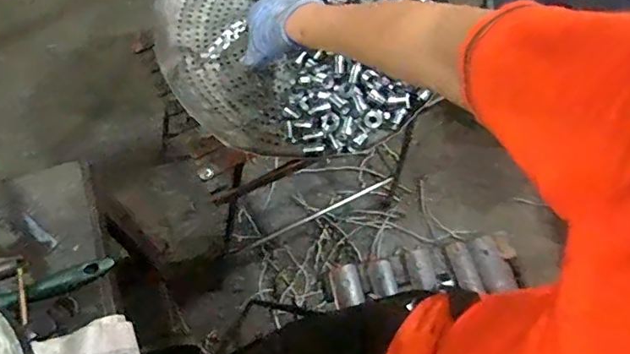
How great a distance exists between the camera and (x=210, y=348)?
116.5 cm

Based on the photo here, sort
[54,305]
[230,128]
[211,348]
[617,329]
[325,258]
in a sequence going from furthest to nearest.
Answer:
1. [325,258]
2. [211,348]
3. [230,128]
4. [54,305]
5. [617,329]

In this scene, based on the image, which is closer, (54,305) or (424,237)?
(54,305)

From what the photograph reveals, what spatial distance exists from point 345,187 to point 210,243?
374mm

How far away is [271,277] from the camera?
1.26m

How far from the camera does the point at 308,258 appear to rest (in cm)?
128.7

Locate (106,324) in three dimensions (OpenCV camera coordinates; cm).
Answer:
(-21.2, 15.0, 51.1)

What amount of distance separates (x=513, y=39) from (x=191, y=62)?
0.46m

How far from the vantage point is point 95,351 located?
47.5 centimetres

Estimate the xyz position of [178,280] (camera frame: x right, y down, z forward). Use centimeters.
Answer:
(-32.2, 24.1, 118.8)

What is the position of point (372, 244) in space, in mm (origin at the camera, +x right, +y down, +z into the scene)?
(132, 165, 1322)

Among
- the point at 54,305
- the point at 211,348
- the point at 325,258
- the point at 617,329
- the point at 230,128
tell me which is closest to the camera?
the point at 617,329

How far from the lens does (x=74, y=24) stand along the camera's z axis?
5.013ft

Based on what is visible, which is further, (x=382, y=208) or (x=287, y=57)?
(x=382, y=208)

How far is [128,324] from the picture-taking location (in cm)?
53.6

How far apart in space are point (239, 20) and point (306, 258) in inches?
28.08

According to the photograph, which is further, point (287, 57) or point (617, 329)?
point (287, 57)

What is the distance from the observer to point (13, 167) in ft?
4.24

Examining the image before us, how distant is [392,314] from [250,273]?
0.67m

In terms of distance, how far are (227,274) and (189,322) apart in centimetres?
13.8

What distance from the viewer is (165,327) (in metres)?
0.93

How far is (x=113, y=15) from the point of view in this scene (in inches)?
63.09

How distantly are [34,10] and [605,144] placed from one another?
1.60 metres
